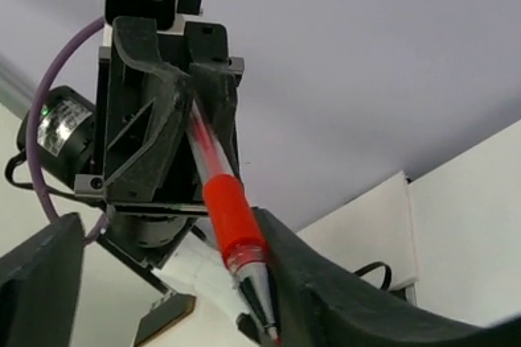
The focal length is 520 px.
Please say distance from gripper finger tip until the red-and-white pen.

3.7cm

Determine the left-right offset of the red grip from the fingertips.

1.7cm to the right

